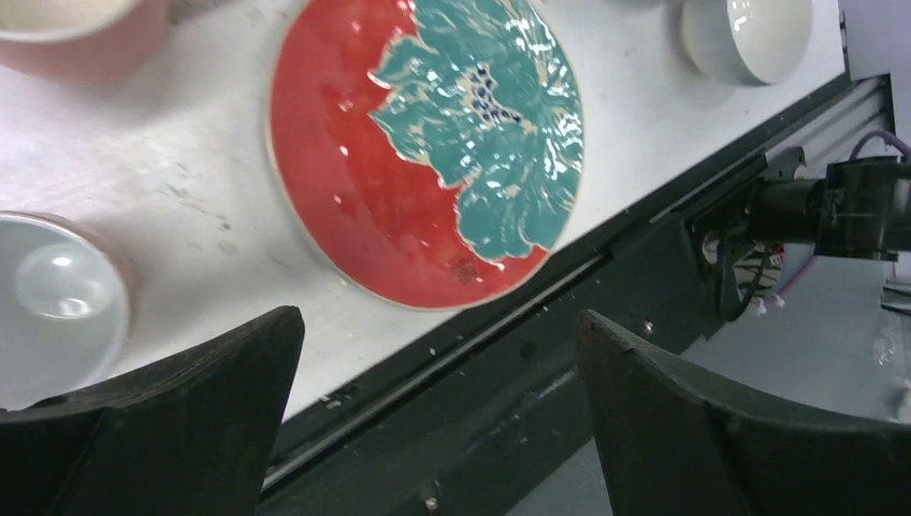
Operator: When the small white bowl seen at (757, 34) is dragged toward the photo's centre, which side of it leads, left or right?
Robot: left
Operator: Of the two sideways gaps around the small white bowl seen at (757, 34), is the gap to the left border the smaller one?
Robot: no
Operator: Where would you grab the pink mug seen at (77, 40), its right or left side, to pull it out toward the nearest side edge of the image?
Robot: left
